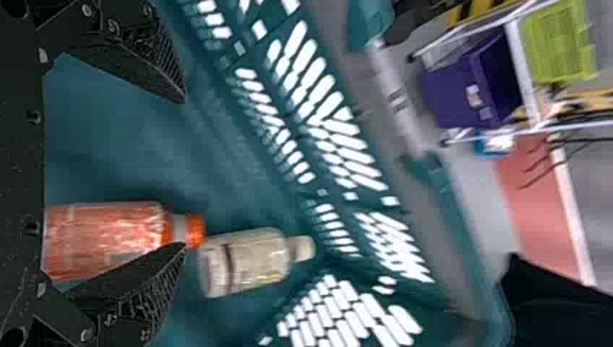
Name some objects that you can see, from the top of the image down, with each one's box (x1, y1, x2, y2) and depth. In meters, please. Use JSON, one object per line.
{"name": "teal plastic basket", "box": [45, 0, 510, 347], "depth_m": 0.353}
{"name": "white metal rack", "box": [409, 0, 613, 145], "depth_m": 1.336}
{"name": "purple plastic bin", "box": [421, 30, 522, 129], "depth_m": 1.408}
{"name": "clear plastic bottle", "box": [198, 228, 315, 298], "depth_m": 0.318}

